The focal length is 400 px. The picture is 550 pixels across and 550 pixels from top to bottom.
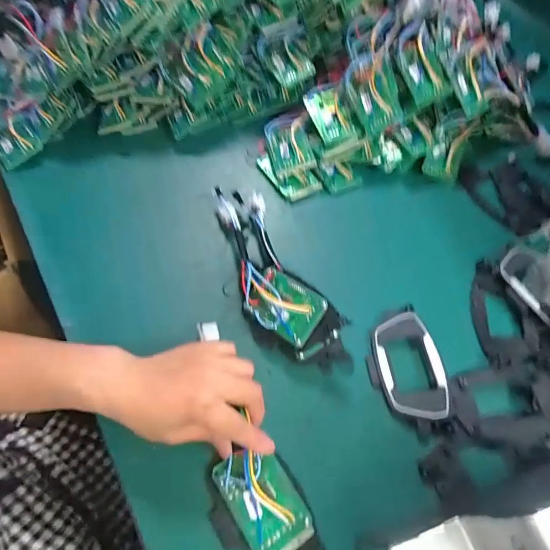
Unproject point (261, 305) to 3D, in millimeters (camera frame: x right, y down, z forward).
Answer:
(-12, 30, 382)

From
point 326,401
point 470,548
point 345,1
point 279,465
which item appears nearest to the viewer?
point 470,548

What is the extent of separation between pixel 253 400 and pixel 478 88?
474mm

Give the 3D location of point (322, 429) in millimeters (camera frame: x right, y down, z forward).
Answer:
(42, 138, 354)

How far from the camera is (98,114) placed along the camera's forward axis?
49.5 cm

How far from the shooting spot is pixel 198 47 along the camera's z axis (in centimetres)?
49.7

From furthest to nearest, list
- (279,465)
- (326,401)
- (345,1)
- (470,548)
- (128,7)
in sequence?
(345,1) → (128,7) → (326,401) → (279,465) → (470,548)

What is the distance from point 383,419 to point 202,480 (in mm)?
164

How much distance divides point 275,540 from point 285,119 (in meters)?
0.464

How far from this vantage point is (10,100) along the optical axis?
51.1 cm

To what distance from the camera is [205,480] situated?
0.316 meters

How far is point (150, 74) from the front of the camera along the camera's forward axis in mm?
514

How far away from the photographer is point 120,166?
500 mm

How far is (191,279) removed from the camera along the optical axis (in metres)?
0.483

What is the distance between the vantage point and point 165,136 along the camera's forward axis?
1.718 feet

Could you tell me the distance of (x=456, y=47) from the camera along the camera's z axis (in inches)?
19.37

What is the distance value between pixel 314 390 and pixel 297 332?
53 mm

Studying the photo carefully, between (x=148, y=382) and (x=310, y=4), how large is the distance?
1.621 feet

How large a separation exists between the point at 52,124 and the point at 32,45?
115 millimetres

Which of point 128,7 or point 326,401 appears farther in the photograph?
point 128,7

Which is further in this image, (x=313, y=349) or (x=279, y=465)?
(x=313, y=349)

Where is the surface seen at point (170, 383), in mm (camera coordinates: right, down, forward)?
(-77, 80, 292)

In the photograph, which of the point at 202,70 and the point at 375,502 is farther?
the point at 202,70
